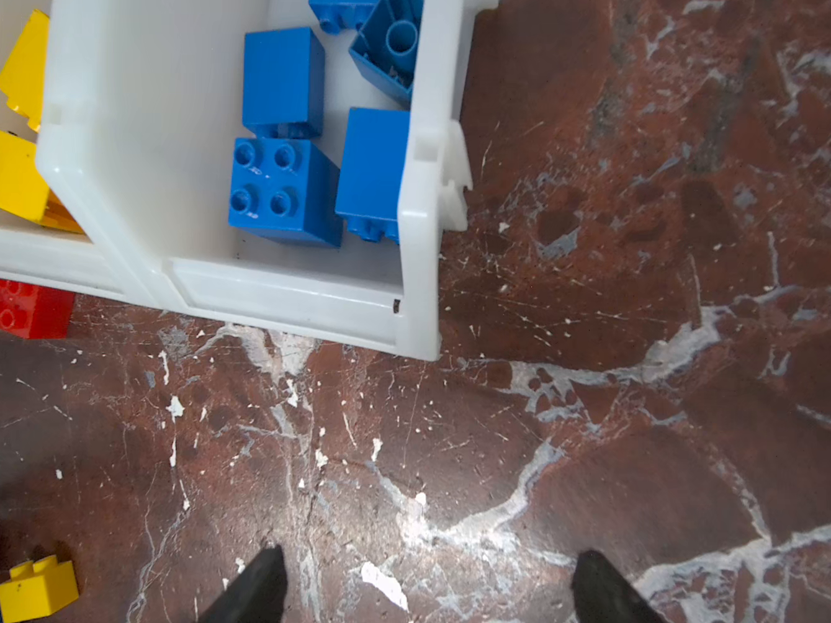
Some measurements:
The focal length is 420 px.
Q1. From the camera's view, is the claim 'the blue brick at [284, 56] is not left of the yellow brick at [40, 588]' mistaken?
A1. no

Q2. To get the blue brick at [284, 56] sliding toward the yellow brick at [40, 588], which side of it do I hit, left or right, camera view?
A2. right

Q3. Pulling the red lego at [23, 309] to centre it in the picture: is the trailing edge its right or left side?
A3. left

